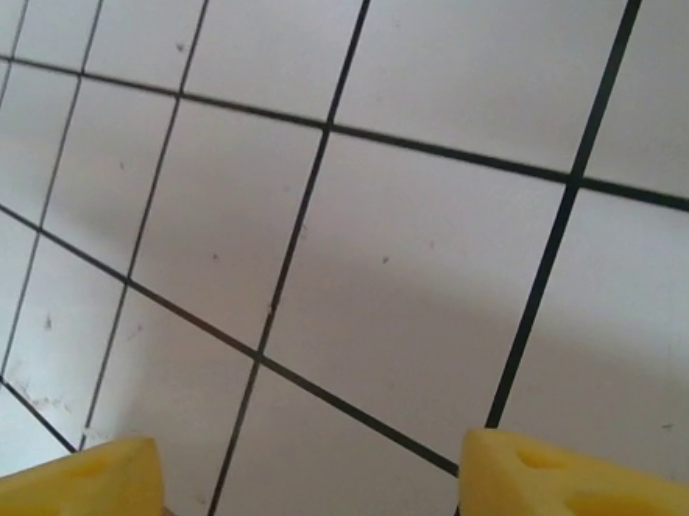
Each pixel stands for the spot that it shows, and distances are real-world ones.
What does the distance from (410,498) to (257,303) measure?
9.9 cm

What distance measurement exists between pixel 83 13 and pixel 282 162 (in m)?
0.205

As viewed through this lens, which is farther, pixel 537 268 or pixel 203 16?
pixel 203 16

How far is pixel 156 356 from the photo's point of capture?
11.64 inches

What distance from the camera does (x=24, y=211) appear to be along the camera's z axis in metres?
0.384

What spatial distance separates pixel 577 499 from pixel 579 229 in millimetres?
133

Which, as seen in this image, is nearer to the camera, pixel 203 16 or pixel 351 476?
pixel 351 476

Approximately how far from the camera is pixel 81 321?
33.5cm

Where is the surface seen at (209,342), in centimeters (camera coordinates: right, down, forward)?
(-6.1, 3.8, 27.6)

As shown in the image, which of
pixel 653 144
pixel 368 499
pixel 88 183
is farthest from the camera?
pixel 88 183

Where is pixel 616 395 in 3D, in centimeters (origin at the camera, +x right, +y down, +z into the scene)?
(7.7, 3.9, 18.2)

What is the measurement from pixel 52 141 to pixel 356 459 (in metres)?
0.279

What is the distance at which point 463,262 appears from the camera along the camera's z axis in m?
0.212

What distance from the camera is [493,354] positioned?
0.204m

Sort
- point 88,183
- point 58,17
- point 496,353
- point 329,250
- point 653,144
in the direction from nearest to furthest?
point 653,144
point 496,353
point 329,250
point 88,183
point 58,17

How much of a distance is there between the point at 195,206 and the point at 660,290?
0.197m

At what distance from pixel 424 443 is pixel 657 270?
9.1 cm

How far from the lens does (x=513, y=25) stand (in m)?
0.210

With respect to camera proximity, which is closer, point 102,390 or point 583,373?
point 583,373

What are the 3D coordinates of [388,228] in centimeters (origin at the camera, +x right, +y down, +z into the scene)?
(1.6, -1.1, 23.0)

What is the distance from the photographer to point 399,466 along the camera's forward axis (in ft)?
0.716

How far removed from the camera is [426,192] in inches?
8.75

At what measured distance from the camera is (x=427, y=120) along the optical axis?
225mm
